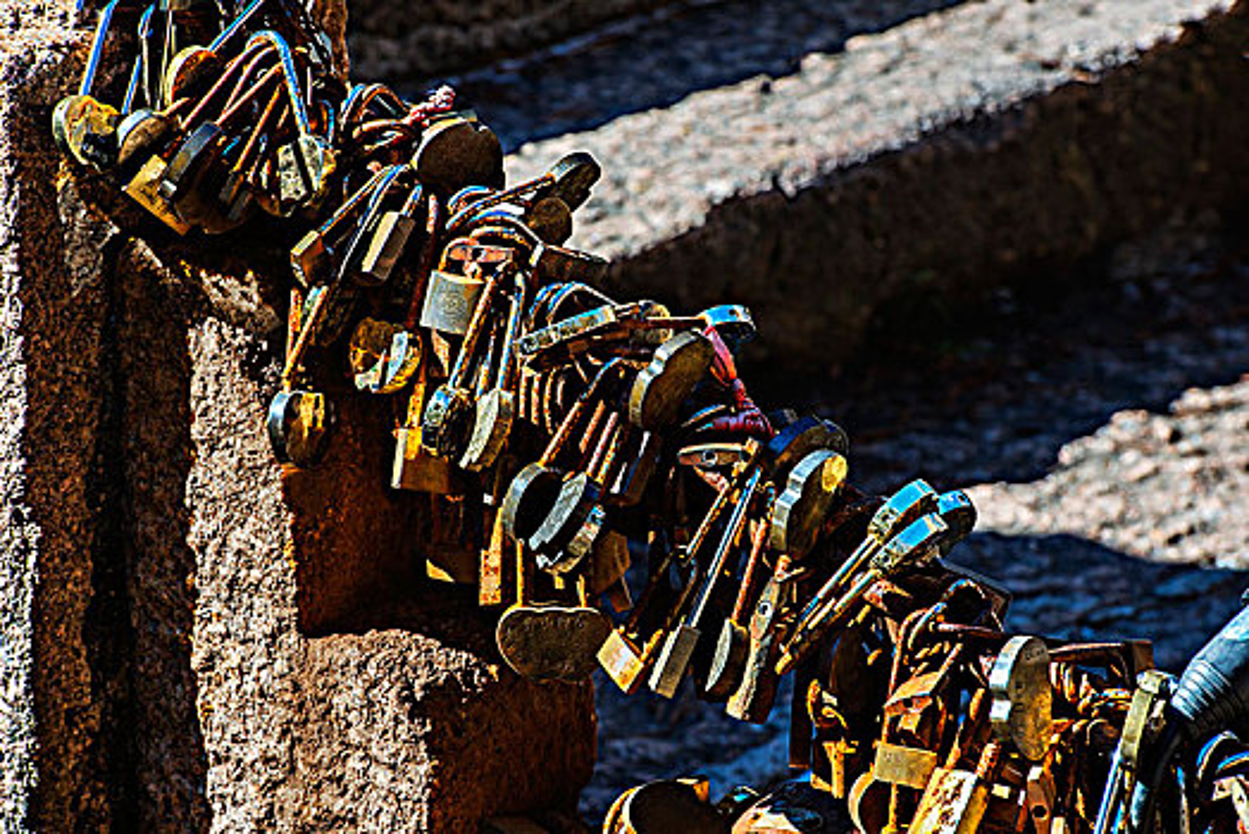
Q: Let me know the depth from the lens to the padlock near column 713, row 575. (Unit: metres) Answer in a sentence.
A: That's 1.11 m.
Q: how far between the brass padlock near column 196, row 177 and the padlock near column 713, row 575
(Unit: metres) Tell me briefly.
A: Just about 0.34 m.
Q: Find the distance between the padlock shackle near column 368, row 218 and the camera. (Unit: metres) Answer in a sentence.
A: I'd say 1.22 m.
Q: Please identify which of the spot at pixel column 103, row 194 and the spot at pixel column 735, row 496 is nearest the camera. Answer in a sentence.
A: The nearer one is the spot at pixel column 735, row 496.
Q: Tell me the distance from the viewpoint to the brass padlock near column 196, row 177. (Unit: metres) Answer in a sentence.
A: I'd say 1.24 m.
